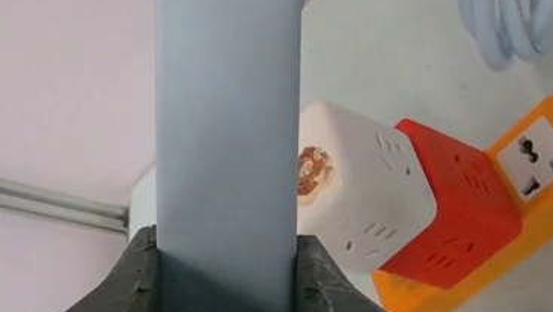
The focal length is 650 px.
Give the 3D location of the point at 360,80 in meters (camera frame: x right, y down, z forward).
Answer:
(0.066, -0.060, 0.518)

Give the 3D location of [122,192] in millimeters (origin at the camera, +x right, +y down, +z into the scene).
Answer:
(-212, 50, 880)

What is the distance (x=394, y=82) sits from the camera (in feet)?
1.60

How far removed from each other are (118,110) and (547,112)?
1.672 feet

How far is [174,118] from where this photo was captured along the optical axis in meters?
0.12

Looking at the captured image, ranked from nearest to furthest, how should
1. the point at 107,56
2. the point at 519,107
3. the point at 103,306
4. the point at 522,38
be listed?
the point at 103,306, the point at 522,38, the point at 519,107, the point at 107,56

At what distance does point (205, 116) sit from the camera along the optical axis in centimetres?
11.9

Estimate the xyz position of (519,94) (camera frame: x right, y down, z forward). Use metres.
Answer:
(0.144, -0.037, 0.393)

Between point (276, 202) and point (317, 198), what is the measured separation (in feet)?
0.53

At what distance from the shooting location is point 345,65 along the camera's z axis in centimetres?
53.8

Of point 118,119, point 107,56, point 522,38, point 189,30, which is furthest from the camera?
point 118,119

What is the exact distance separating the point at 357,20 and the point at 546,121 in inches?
9.26

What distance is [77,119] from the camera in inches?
29.17

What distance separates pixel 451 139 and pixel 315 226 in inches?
4.10

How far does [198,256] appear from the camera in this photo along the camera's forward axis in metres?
0.12

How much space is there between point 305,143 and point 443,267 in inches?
4.19

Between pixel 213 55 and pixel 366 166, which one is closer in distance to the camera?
pixel 213 55

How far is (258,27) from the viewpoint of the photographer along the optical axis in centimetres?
11.8

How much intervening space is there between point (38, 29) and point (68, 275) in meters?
0.36

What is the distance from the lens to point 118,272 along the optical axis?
110mm

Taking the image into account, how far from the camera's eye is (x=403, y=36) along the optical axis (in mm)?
491

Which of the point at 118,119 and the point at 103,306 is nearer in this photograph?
the point at 103,306

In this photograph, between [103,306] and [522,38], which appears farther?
[522,38]
